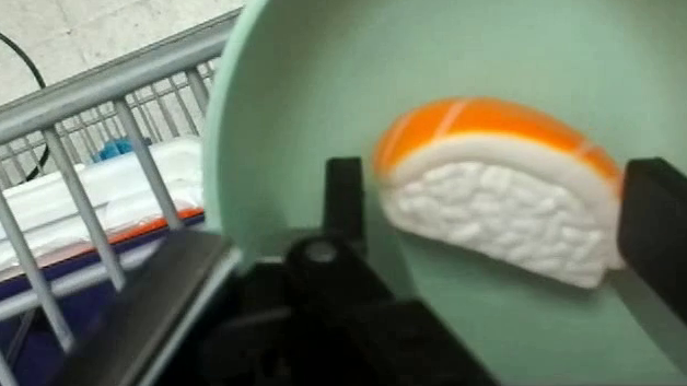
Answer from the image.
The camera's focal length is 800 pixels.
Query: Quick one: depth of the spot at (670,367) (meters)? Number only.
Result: 0.169
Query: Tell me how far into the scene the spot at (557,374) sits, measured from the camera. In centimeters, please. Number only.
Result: 18.1
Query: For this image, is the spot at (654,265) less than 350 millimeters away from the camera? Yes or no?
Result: Yes.
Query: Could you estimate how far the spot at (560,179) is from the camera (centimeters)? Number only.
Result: 17.0
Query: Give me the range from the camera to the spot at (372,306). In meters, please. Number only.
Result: 0.107
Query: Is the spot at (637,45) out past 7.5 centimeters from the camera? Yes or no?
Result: Yes.
